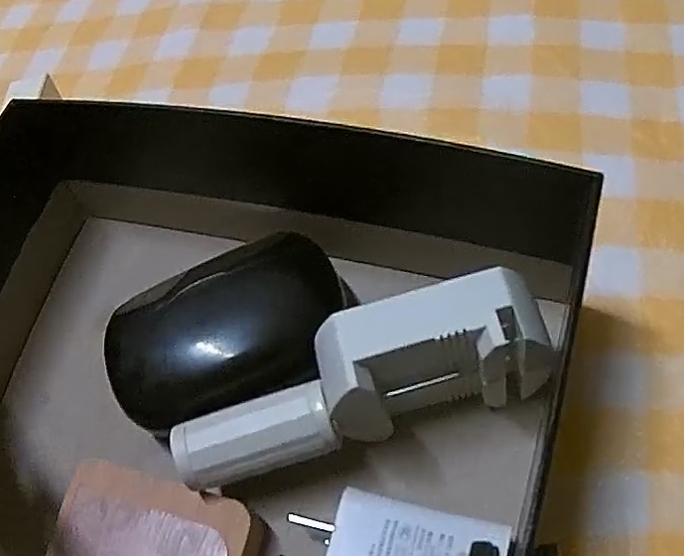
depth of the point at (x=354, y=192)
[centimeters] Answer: Around 22.2 cm.
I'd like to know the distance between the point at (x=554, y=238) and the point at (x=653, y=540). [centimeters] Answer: approx 9.3 cm
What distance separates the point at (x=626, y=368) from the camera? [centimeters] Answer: Around 21.7 cm.
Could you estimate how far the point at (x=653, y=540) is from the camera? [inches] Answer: Its depth is about 7.4 in.
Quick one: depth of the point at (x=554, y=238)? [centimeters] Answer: Looks like 20.6 cm.
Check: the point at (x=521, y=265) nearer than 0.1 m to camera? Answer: no
